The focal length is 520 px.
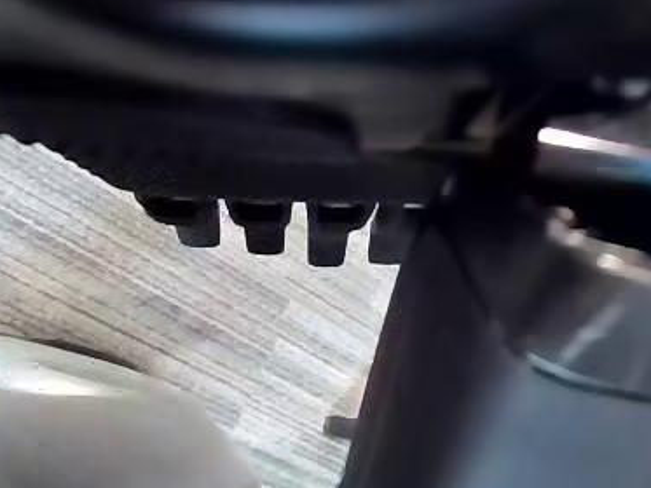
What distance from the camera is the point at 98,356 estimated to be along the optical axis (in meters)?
0.468

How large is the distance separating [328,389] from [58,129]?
547 millimetres

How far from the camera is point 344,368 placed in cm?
58.3

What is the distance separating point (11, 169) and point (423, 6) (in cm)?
51.2

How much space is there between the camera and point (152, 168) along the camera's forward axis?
0.057m

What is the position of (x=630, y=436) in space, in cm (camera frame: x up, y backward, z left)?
(-1.5, -4.0, -2.4)

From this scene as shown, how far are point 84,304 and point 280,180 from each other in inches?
18.53

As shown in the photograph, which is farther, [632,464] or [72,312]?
[72,312]

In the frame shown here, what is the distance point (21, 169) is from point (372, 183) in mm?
499

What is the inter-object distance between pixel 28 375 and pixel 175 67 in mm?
461

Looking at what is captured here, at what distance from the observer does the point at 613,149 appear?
0.046 metres

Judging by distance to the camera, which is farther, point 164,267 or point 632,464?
point 164,267

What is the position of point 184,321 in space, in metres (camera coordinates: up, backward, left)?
(-0.077, -0.506, 0.141)

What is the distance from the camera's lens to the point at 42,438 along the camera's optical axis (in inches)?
4.91

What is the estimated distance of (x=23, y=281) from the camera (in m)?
0.454

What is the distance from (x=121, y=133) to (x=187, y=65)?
0.037 ft

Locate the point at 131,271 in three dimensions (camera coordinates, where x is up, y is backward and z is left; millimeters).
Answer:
(-26, -492, 185)

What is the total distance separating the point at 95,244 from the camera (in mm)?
483

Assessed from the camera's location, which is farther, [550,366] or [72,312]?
[72,312]

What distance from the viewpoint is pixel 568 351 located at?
39mm

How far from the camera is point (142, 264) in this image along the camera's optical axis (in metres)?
0.498
